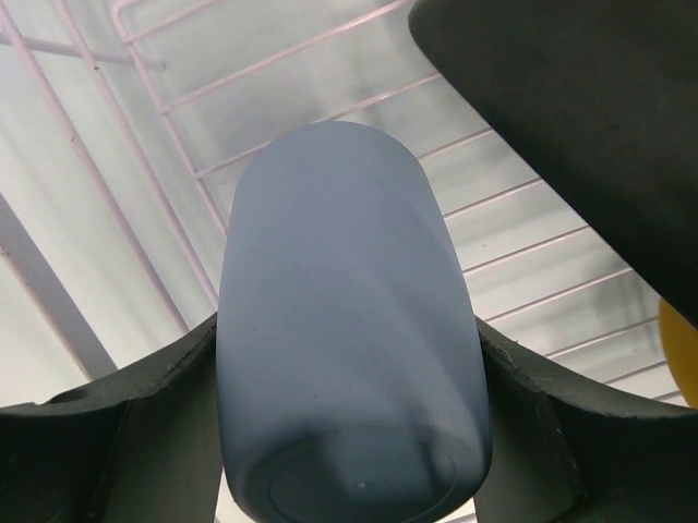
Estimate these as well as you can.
additional distance the spot at pixel (x=58, y=74) beyond the spot at pixel (x=310, y=309) (cm)	10.1
larger camera distance the spot at pixel (x=670, y=31) or the spot at pixel (x=168, y=101)	spot at pixel (x=168, y=101)
the spot at pixel (x=673, y=501) camera distance (cm)	4.9
